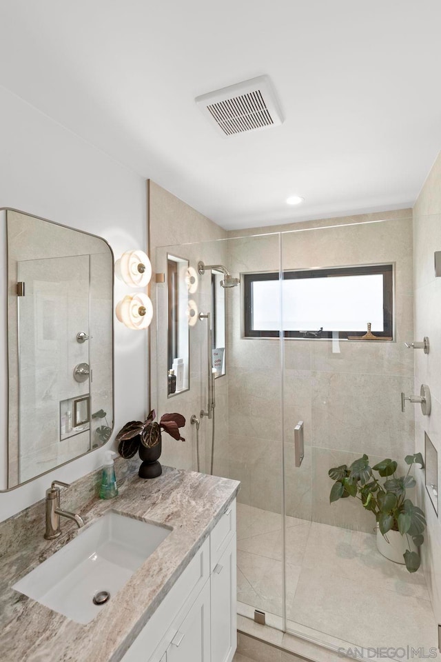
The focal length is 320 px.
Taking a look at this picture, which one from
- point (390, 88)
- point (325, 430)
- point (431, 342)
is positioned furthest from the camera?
point (325, 430)

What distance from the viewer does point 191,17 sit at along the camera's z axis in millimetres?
913

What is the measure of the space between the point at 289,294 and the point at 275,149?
75cm

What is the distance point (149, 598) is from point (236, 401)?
1.14 meters

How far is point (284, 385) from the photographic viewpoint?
1911 mm

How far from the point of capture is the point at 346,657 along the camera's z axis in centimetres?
161

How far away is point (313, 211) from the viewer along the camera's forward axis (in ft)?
8.31

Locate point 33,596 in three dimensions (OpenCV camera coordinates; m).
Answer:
(-0.62, 0.87, 1.07)

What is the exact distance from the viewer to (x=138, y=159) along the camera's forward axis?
172cm

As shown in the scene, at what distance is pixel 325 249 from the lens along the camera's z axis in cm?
191

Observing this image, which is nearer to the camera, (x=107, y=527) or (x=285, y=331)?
(x=107, y=527)

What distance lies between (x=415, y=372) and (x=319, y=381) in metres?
0.49

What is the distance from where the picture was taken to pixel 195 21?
924 mm

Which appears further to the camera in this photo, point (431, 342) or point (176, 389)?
point (176, 389)

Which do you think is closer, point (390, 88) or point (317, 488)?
point (390, 88)

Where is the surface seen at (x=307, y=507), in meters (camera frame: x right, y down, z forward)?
(0.51, 1.03, 1.90)

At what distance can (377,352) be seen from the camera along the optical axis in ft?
5.73

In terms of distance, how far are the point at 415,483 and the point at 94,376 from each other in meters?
1.75

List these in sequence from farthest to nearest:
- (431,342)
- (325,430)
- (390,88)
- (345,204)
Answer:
(345,204), (325,430), (431,342), (390,88)

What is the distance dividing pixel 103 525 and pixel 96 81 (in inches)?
69.0

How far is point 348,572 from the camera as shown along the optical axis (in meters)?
1.81

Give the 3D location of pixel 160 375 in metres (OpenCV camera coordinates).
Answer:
(-0.37, 0.28, 2.02)

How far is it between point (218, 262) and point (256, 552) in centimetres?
177
